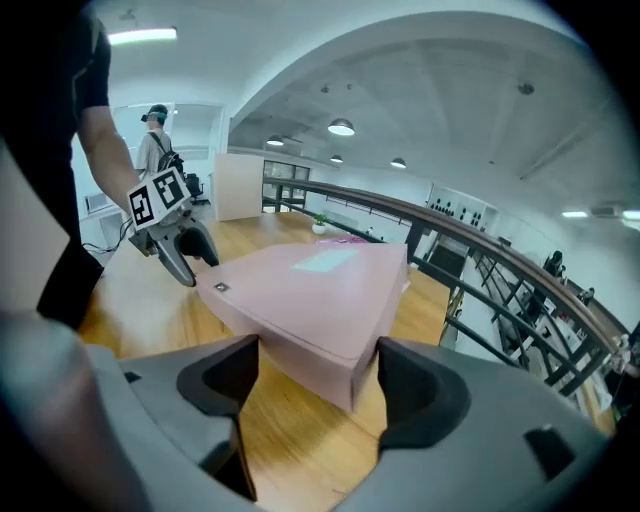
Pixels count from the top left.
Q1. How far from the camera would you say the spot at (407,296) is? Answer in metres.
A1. It's 0.384 m away.

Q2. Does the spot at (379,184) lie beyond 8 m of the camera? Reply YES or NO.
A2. NO.

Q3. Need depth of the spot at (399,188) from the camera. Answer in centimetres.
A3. About 568.2 cm.

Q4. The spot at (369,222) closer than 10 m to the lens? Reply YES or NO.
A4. YES.

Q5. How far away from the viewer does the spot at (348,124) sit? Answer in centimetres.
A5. I'd say 218.9 cm.

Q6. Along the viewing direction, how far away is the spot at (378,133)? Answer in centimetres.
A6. About 419.0 cm.

